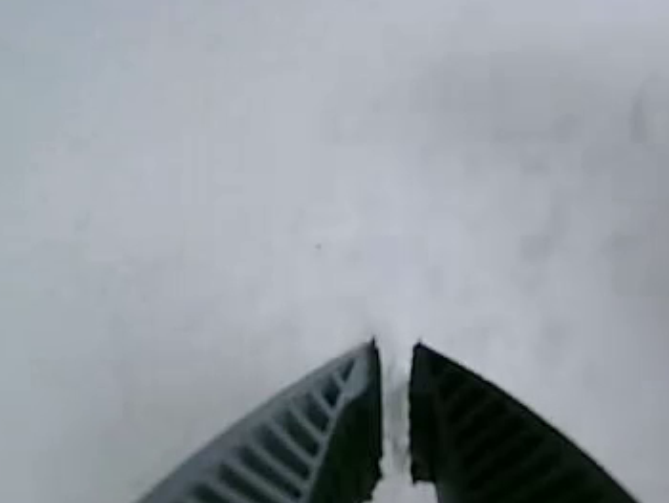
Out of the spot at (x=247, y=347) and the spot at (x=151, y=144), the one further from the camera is the spot at (x=151, y=144).
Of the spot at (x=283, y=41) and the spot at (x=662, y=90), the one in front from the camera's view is the spot at (x=662, y=90).
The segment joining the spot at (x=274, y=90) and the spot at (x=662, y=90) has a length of 105 mm.
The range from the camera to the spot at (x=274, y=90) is 245 mm.
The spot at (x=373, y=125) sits 232 mm from the camera.
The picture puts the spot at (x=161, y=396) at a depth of 216 mm.
